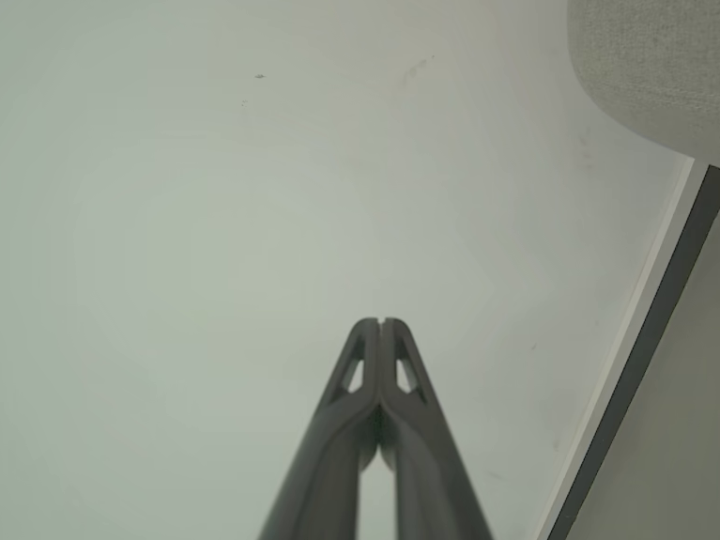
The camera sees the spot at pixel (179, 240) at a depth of 59.7 centimetres.
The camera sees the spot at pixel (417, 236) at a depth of 59.7 centimetres.
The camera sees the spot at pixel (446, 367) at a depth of 68.4 centimetres.
